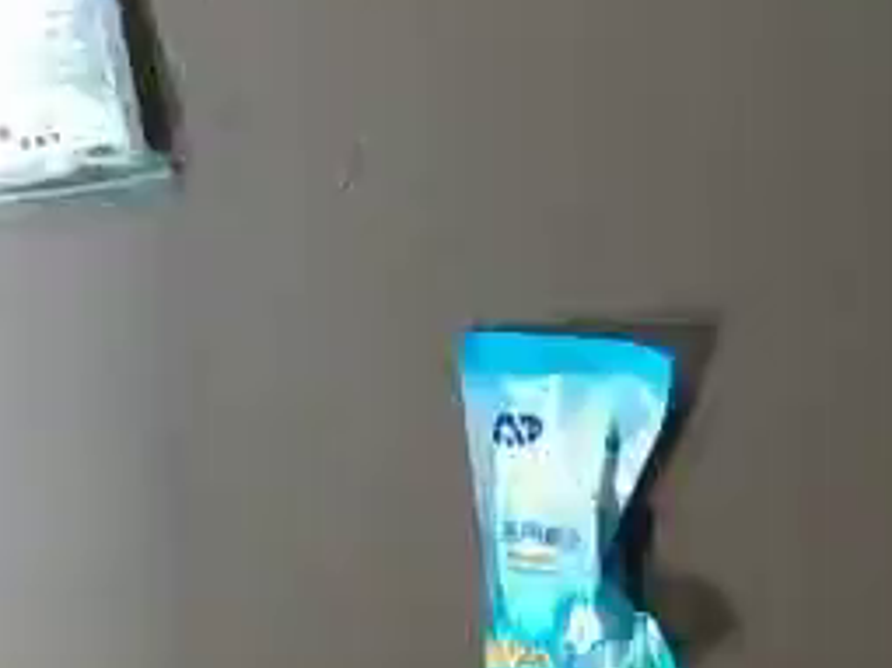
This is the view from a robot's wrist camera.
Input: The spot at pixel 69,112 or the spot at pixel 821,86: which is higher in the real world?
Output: the spot at pixel 69,112
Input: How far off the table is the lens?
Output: roughly 59.0 centimetres
